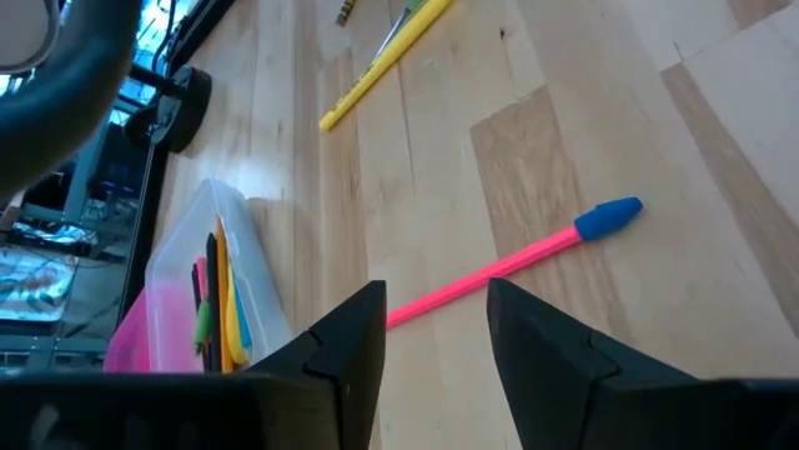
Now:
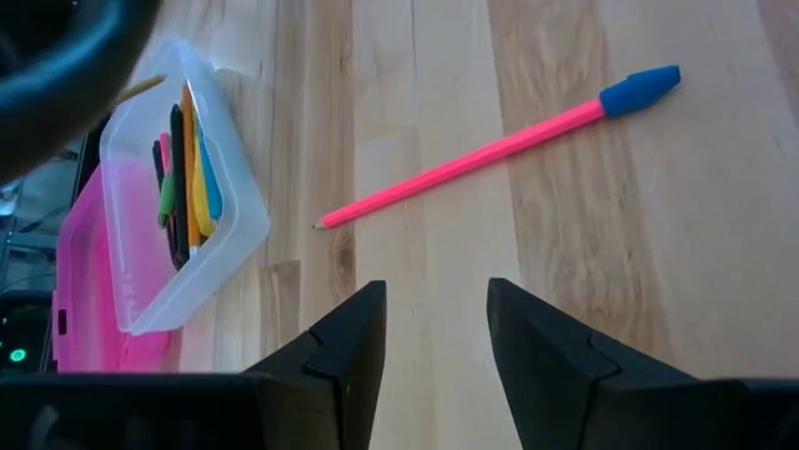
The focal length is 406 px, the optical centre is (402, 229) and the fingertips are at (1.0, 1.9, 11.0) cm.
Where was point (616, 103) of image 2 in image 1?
[589, 229]
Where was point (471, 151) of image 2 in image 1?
[472, 272]
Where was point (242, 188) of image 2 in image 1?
[270, 315]
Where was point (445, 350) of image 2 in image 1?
out of view
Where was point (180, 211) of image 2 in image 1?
[214, 338]
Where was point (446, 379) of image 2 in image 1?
out of view
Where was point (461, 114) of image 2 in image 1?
[459, 236]
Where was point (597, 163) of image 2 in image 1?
[583, 281]
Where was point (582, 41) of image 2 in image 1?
[555, 174]
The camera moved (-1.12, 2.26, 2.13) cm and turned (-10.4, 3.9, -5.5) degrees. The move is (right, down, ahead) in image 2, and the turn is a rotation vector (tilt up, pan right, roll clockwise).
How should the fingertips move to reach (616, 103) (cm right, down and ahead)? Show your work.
Same point in image 1: (589, 229)
Lens distortion: small
Corrected for the turn = (589, 229) rotated by (10.4, -3.9, 5.5) degrees = (561, 172)
Parallax in y = 172 - 103 = 69 px
Pixels from centre = 172 - 229 = -57 px
Depth = (focal length * move down - pixels from centre * move ahead) / parallax = (406 * 2.26 - (-57) * 2.13) / 69 = (917.56 - (-121.41)) / 69 = 1038.97 / 69 = 15.1 cm
Right of the camera = (x - centre x) * depth / focal length = (616 - 402) * 15.1 / 406 = 8.0 cm
Down from the camera = (y - centre y) * depth / focal length = (103 - 229) * 15.1 / 406 = -4.7 cm
Offset = (right, down, depth) - fingertips = (8.0, -4.7, 15.1) - (1.0, 1.9, 11.0) = (7.0, -6.6, 4.1) cm
Between the fingers? no
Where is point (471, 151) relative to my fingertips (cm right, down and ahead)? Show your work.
Same point in image 1: (472, 272)
Lens distortion: small
Corrected for the turn = (472, 272) rotated by (10.4, -3.9, 5.5) degrees = (443, 203)
Parallax in y = 203 - 151 = 52 px
Pixels from centre = 203 - 229 = -26 px
Depth = (focal length * move down - pixels from centre * move ahead) / parallax = (406 * 2.26 - (-26) * 2.13) / 52 = (917.56 - (-55.38)) / 52 = 972.94 / 52 = 18.7 cm
Right of the camera = (x - centre x) * depth / focal length = (471 - 402) * 18.7 / 406 = 3.2 cm
Down from the camera = (y - centre y) * depth / focal length = (151 - 229) * 18.7 / 406 = -3.6 cm
Offset = (right, down, depth) - fingertips = (3.2, -3.6, 18.7) - (1.0, 1.9, 11.0) = (2.2, -5.5, 7.7) cm
Between the fingers? no
